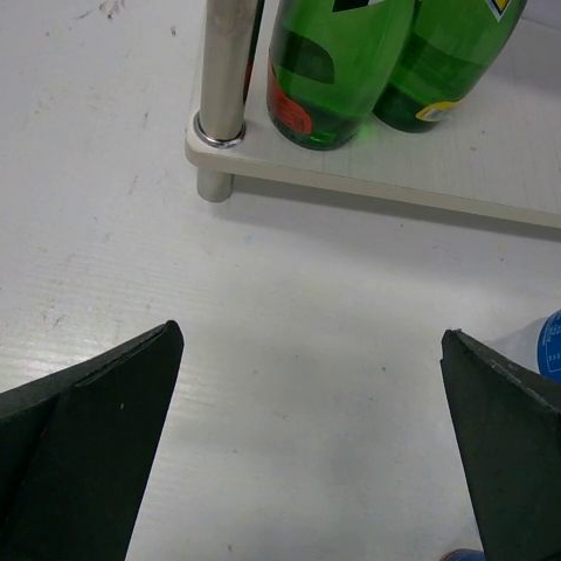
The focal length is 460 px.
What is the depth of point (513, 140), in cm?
33.8
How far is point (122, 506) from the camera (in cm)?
10.9
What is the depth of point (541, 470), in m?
0.081
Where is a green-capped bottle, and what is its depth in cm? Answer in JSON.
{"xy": [336, 49], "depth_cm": 21.5}
